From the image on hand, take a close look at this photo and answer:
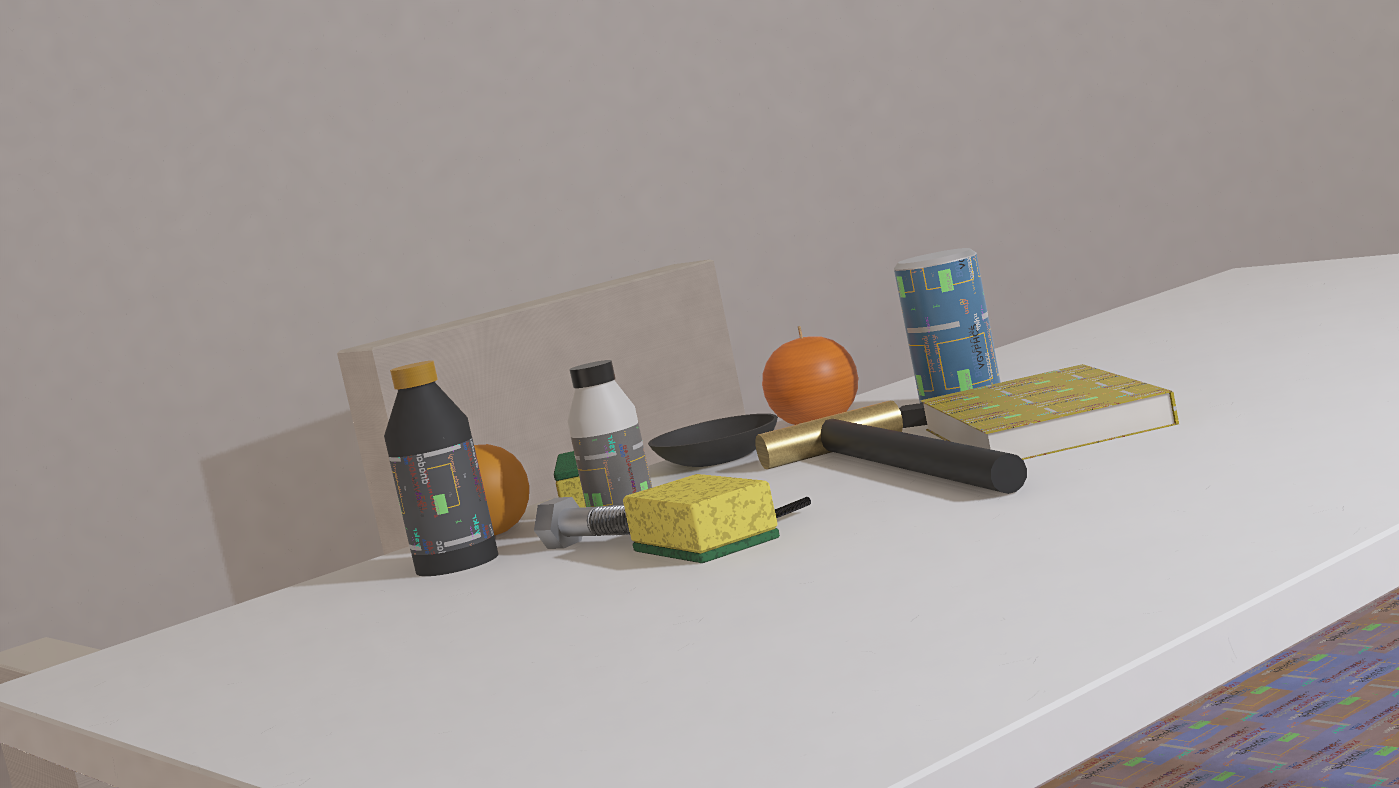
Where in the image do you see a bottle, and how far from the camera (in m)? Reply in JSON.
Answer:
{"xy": [605, 437], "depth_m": 1.296}

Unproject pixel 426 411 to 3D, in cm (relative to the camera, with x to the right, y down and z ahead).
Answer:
(-18.3, 1.2, 127.2)

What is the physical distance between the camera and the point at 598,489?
1.30 metres

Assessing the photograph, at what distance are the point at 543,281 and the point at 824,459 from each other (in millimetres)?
2770

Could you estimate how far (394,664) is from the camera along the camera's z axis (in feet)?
3.48

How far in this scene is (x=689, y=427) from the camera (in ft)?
5.08

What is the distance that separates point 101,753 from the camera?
3.412ft

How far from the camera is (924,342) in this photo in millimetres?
1490

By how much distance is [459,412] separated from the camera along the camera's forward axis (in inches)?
50.70

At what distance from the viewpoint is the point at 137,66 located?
386.6 centimetres

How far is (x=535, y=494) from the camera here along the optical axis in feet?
10.81

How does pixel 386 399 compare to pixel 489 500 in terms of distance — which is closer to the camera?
pixel 489 500

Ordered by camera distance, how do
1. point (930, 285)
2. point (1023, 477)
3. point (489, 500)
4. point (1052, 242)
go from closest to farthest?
point (1023, 477) < point (489, 500) < point (930, 285) < point (1052, 242)

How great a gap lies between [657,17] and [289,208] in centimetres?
90.0

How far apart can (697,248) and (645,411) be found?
0.86 meters

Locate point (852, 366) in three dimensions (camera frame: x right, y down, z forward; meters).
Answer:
(0.125, -0.022, 1.554)

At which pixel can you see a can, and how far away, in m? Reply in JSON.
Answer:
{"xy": [946, 322], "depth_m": 1.479}

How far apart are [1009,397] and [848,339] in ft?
9.75

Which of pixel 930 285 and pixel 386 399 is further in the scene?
pixel 386 399
